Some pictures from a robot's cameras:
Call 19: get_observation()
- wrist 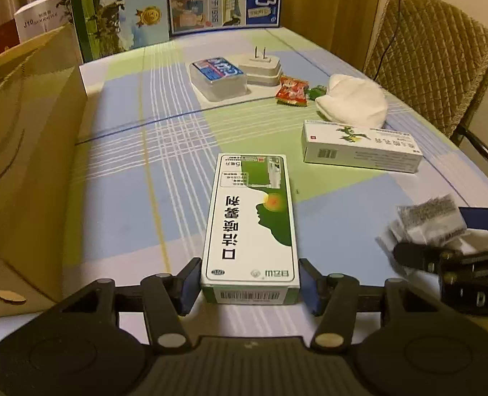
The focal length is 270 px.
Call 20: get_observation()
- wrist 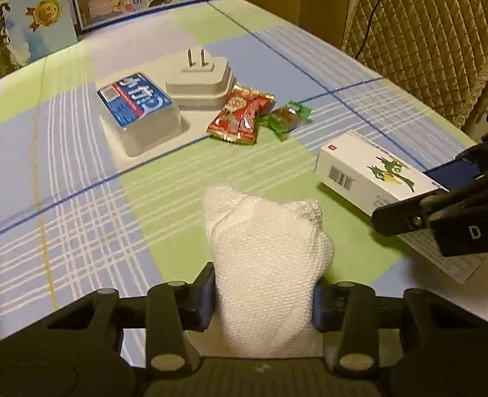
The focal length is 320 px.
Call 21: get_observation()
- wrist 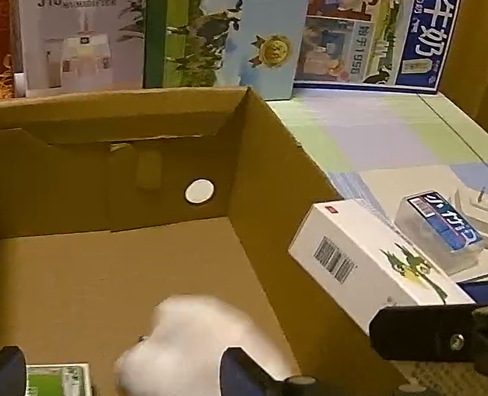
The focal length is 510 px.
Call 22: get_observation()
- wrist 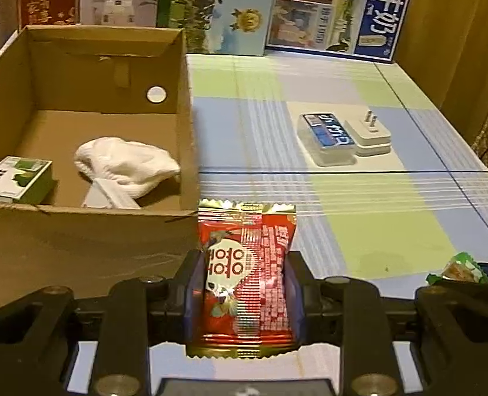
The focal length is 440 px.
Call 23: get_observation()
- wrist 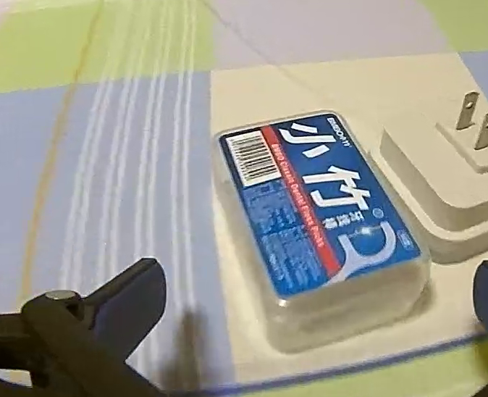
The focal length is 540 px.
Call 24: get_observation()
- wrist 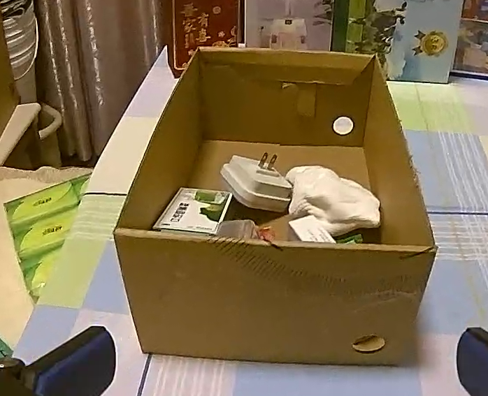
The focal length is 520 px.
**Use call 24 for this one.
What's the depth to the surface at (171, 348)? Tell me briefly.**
Estimated at 40.1 cm.

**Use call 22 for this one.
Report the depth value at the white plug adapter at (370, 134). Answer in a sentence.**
It's about 59.5 cm away.

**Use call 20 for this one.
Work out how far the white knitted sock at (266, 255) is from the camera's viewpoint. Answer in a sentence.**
I'd estimate 12.4 cm.

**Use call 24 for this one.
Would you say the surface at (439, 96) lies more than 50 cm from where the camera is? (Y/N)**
Y

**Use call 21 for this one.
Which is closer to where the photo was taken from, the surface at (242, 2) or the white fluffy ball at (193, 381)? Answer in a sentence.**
The closer one is the white fluffy ball at (193, 381).

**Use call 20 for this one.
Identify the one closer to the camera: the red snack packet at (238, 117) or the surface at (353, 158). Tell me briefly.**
the surface at (353, 158)

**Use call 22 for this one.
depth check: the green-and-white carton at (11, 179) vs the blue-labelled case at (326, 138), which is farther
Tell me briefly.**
The blue-labelled case, I'd say.

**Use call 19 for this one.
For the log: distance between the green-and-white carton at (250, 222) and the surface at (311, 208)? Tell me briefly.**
About 7.5 cm apart.

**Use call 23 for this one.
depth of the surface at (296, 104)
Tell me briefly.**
About 26.5 cm.

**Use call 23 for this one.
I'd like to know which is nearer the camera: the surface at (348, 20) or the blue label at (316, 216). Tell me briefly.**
Looks like the blue label at (316, 216).

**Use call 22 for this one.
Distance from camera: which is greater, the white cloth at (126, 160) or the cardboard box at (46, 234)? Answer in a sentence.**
It's the white cloth.

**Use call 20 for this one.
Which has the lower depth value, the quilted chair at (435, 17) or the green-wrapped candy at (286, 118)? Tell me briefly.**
Looks like the green-wrapped candy.

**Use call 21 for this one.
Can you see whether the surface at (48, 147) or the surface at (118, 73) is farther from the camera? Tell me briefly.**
The surface at (118, 73).

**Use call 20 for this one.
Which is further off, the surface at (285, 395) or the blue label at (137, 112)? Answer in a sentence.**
The blue label at (137, 112) is more distant.

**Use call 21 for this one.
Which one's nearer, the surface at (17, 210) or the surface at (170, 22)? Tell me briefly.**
The surface at (17, 210), by the look of it.

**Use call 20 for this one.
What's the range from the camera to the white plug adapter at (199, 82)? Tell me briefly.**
Somewhere near 28.0 cm.

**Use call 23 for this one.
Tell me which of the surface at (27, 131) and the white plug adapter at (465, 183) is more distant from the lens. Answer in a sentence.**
That would be the surface at (27, 131).

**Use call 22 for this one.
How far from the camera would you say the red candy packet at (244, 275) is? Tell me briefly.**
About 15.0 cm from the camera.

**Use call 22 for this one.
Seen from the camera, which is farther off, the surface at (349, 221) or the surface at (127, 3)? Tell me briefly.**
Farther: the surface at (127, 3)

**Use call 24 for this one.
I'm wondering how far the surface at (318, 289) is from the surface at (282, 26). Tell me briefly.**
Straight line: 53.7 cm.

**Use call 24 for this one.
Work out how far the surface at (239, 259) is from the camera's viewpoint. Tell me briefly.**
Around 33.6 cm.

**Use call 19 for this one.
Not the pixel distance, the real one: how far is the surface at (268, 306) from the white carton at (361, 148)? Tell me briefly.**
~16.9 cm

